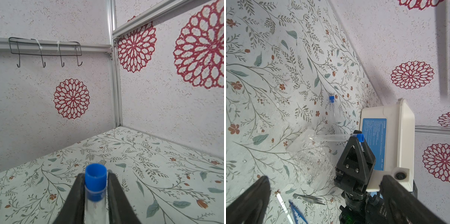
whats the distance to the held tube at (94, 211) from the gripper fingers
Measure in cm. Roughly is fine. 2
